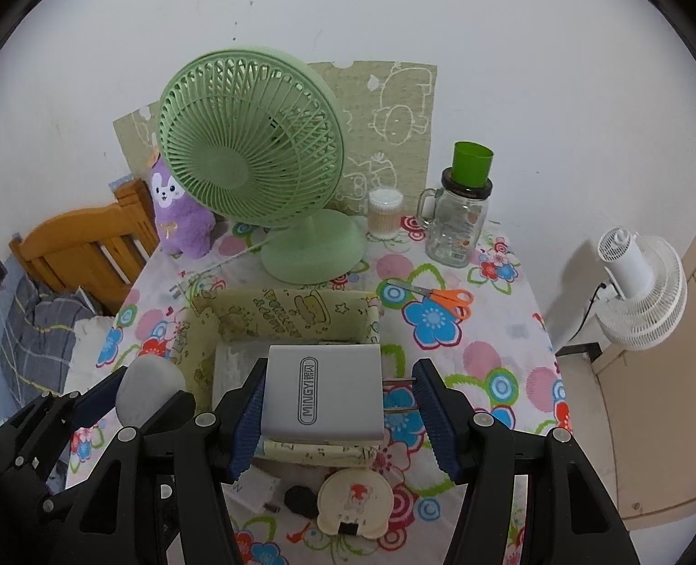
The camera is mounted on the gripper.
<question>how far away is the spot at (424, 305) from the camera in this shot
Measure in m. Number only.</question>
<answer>0.375</answer>
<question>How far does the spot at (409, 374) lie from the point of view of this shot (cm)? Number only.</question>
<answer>30.9</answer>
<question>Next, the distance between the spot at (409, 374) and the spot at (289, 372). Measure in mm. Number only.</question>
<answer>238</answer>
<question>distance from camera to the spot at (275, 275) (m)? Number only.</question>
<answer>0.421</answer>
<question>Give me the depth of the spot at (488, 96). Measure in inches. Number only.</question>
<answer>13.2</answer>
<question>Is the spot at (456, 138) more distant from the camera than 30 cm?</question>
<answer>yes</answer>
